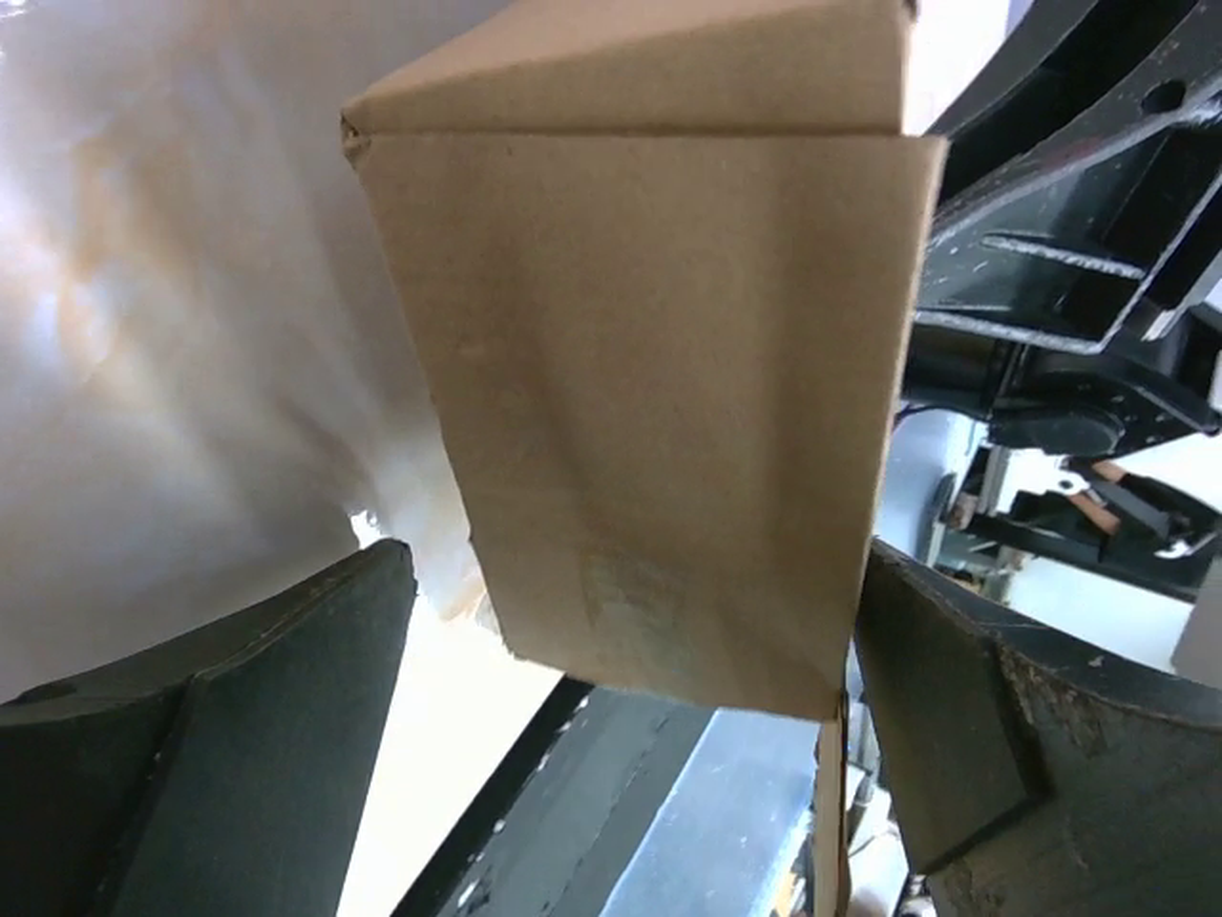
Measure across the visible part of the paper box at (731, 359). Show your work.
Real span ≈ 6.5 cm
Edge pixels: (422, 359), (902, 359)
Span in pixels = 902 - 422 = 480 px
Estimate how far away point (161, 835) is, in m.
0.070
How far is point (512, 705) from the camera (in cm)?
21.9
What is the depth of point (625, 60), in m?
0.075
